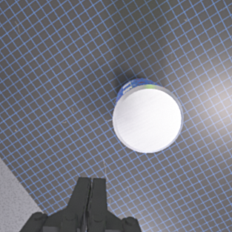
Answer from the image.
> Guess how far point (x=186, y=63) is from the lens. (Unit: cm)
31.8 cm
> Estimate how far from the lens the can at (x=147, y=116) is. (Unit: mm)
225 mm
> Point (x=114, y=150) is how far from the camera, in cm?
35.2 cm
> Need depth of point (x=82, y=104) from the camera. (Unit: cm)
33.7 cm
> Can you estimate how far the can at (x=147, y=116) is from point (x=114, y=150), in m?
0.143 m
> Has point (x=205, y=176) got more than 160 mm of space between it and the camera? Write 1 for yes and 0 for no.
1
